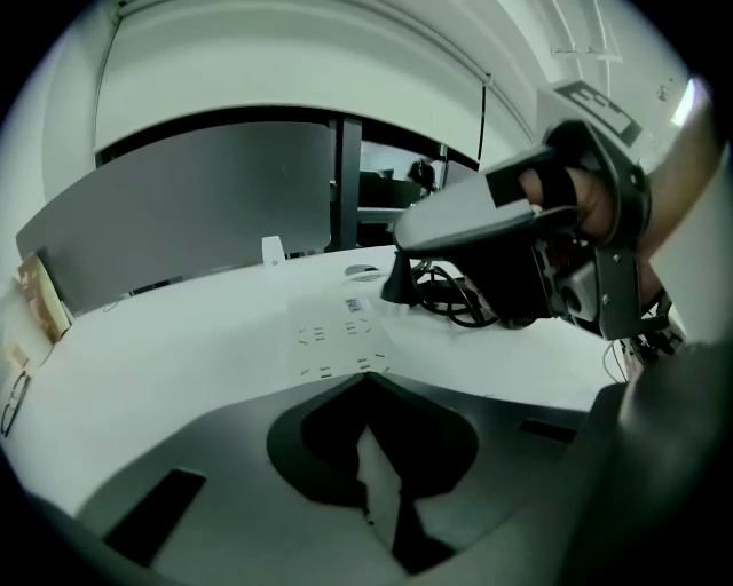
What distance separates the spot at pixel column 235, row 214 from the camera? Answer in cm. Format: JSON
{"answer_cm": 24.1}

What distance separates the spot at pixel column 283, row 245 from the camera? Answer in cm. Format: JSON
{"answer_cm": 31.1}

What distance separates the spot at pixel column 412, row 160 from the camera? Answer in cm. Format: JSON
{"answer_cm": 70.2}

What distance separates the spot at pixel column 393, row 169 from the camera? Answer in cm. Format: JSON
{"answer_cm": 70.4}

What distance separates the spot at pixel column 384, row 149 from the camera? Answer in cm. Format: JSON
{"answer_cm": 61.8}

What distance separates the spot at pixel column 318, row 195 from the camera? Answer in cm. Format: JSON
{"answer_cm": 29.5}

